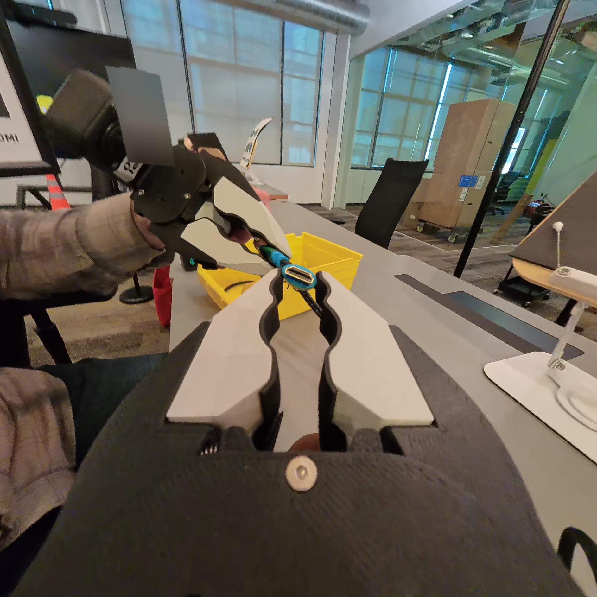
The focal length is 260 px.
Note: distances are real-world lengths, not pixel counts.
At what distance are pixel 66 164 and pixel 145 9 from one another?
2.326 metres

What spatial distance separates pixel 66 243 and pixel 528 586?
46.6 cm

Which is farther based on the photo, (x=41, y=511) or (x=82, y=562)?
(x=41, y=511)

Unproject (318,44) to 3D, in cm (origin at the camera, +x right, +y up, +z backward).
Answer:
(33.5, 430.4, -432.2)

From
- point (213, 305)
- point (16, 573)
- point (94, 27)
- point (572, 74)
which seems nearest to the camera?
point (16, 573)

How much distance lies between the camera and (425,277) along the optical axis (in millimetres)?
732

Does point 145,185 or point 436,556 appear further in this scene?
point 145,185

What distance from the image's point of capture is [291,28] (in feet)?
13.421

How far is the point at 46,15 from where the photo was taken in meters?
2.213

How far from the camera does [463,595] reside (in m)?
0.037

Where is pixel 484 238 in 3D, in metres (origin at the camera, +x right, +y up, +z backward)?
(2.752, 0.883, -3.768)

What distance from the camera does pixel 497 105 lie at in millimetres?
2890

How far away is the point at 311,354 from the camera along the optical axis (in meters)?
0.420

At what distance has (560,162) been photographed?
3.663 metres

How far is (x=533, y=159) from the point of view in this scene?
4.223 meters

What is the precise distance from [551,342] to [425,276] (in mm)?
316

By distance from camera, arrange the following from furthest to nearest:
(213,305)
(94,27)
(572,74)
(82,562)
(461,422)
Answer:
(572,74) → (94,27) → (213,305) → (461,422) → (82,562)

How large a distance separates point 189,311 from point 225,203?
13.50 inches

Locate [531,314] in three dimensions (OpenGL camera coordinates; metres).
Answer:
(0.526, -0.037, -0.576)

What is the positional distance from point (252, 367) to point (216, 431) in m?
0.020

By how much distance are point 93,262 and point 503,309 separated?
79.4 cm

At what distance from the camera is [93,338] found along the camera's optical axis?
147.1 cm

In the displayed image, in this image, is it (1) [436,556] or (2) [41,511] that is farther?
(2) [41,511]
